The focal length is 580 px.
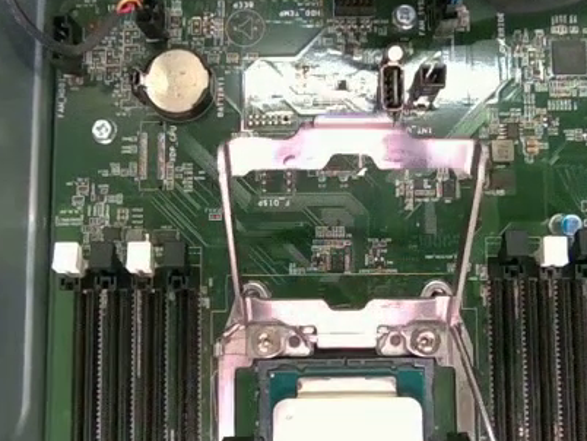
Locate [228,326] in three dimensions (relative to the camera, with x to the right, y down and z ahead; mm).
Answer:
(-19, 31, 174)

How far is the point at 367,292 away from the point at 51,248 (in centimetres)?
9.7

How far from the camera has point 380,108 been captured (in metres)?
0.18

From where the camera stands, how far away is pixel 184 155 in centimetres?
18.1

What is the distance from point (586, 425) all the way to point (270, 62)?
0.14 m

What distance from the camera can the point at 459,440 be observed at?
14.2cm

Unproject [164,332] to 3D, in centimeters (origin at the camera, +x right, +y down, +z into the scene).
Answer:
(-3.8, 3.3, 17.4)

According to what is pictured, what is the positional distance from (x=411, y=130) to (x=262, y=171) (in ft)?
0.16

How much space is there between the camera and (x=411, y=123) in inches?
7.00

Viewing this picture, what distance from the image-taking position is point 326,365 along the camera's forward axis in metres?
0.17

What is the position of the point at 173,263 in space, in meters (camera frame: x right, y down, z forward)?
(-0.033, 0.012, 0.162)

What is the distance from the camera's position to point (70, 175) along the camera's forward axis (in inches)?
7.19

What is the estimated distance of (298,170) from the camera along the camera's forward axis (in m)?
0.18

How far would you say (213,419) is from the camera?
0.17 metres

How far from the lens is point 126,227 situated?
7.10 inches

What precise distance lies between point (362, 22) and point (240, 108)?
1.88 inches

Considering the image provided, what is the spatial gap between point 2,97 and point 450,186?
13.1cm

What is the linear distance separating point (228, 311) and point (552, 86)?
0.12 meters
